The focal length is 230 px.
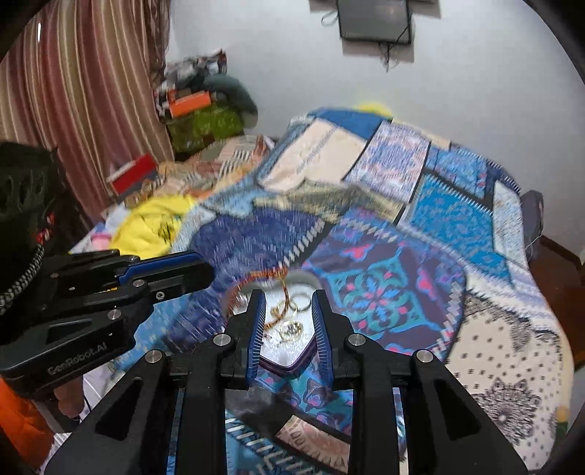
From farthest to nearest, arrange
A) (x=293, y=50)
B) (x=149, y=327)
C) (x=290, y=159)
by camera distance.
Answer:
(x=293, y=50) → (x=290, y=159) → (x=149, y=327)

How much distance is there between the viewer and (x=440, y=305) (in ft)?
0.65

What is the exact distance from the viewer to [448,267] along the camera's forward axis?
236 mm

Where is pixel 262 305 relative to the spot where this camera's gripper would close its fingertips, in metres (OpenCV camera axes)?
(-0.012, -0.005, -0.021)

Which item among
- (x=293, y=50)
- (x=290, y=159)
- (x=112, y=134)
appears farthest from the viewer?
(x=112, y=134)

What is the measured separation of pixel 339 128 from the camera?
585 mm

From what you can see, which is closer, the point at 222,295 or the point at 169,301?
the point at 222,295

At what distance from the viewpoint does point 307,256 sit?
0.884 feet

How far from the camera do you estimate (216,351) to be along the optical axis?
0.235ft

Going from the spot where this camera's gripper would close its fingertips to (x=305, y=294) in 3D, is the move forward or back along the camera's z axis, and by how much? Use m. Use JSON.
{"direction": "forward", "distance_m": 0.088}

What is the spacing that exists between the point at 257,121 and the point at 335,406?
6.012 feet

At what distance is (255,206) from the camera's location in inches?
15.24

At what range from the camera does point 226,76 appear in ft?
4.08

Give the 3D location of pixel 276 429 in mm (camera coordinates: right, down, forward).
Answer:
(-7, 162, 145)

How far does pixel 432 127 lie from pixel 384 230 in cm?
120.6

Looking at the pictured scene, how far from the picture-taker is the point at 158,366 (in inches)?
2.37

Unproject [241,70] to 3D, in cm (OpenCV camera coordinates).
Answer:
(-32.7, -129.0, 132.0)

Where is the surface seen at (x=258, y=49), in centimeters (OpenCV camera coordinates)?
(-18.9, -134.4, 114.5)

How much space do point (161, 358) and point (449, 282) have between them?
0.29 meters

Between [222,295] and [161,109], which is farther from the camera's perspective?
[161,109]

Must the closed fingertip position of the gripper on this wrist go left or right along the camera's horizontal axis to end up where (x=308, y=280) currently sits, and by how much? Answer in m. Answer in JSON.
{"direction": "right", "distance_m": 0.021}

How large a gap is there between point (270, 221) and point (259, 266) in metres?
0.08

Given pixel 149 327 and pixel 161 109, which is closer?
pixel 149 327

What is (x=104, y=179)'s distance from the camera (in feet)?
4.10

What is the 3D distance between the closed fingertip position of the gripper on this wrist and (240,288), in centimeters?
10.1

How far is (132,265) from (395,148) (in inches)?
25.69

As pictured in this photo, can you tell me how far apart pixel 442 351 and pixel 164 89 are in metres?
2.07
